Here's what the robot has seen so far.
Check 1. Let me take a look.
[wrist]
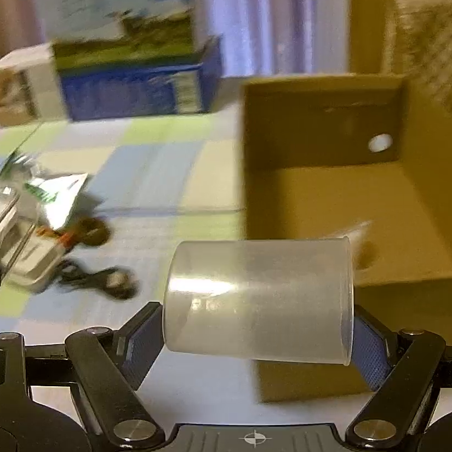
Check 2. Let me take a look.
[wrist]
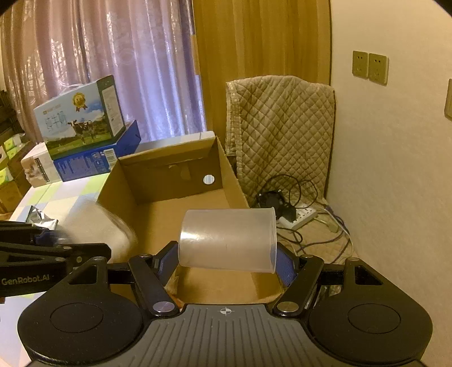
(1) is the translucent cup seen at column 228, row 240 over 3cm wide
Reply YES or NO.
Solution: YES
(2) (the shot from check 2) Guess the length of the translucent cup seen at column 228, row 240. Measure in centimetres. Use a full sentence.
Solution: Based on the photo, the length of the translucent cup seen at column 228, row 240 is estimated at 6.2cm.
